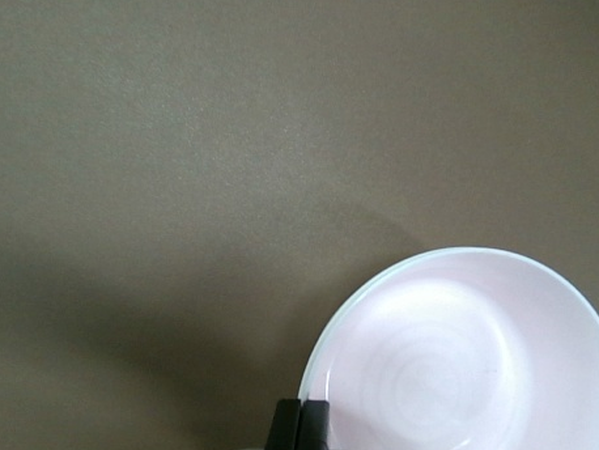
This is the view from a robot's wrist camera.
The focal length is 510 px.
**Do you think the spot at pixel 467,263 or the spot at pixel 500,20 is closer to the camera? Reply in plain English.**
When the spot at pixel 467,263 and the spot at pixel 500,20 are compared by distance to the camera, the closer is the spot at pixel 467,263.

